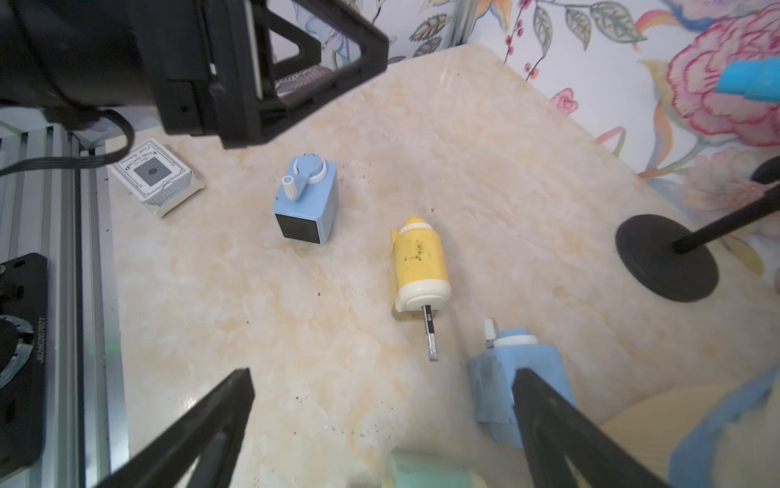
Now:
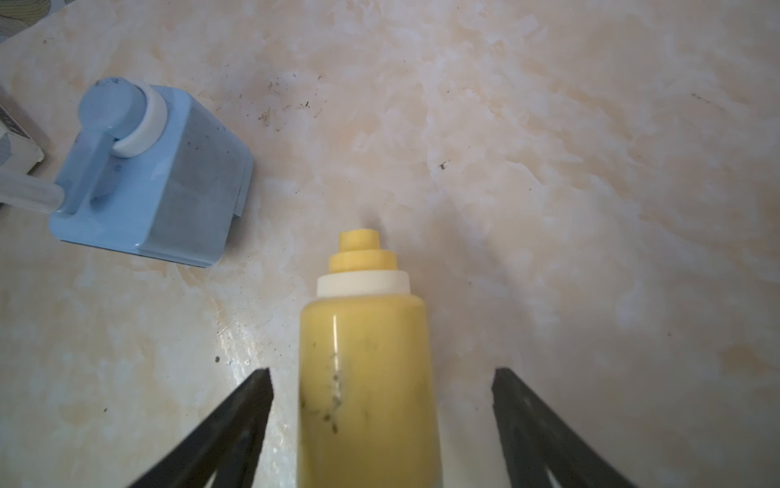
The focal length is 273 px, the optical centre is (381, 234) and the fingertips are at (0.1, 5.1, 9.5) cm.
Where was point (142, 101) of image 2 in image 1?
[322, 163]
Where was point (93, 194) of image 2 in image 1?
[300, 195]
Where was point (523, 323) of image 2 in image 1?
[473, 278]
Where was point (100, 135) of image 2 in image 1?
[308, 173]
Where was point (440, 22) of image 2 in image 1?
[427, 149]
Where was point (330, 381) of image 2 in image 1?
[416, 248]
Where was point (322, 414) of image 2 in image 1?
[415, 256]
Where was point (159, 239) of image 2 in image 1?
[323, 217]
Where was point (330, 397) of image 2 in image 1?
[417, 252]
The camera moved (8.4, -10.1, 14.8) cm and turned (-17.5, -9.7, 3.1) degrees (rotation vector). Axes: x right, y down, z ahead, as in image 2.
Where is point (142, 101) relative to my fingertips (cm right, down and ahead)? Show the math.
In image 1: (322, 163)
Lens distortion: small
Without the rotation = (322, 163) rotated by (17.5, 9.7, -3.1) degrees = (358, 69)
Shift in x = 358 - 142 = 216 px
Pixels from centre = 358 - 381 = -23 px
Depth = (focal length * move right - pixels from centre * move ahead) / shift = (273 * 8.4 - (-23) * 14.8) / 216 = (2293.2 - (-340.4)) / 216 = 2633.6 / 216 = 12.2 cm
Right of the camera ~ -10.7 cm
Down from the camera ~ -5.5 cm
From the fingertips = (right, down, depth) - fingertips = (-10.7, -5.5, 12.2) - (0.1, 5.1, 9.5) = (-10.8, -10.6, 2.7) cm
Is that point where the fingertips would close? no
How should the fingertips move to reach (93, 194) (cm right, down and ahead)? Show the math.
In image 1: (300, 195)
Lens distortion: small
Without the rotation = (300, 195) rotated by (17.5, 9.7, -3.1) degrees = (339, 110)
Shift in x = 339 - 93 = 246 px
Pixels from centre = 339 - 381 = -42 px
Depth = (focal length * move right - pixels from centre * move ahead) / shift = (273 * 8.4 - (-42) * 14.8) / 246 = (2293.2 - (-621.6)) / 246 = 2914.8 / 246 = 11.8 cm
Right of the camera = (x - centre x) * depth / focal length = (93 - 381) * 11.8 / 273 = -12.4 cm
Down from the camera = (y - centre y) * depth / focal length = (194 - 234) * 11.8 / 273 = -1.7 cm
From the fingertips = (right, down, depth) - fingertips = (-12.4, -1.7, 11.8) - (0.1, 5.1, 9.5) = (-12.5, -6.8, 2.3) cm
Is that point where the fingertips would close? no
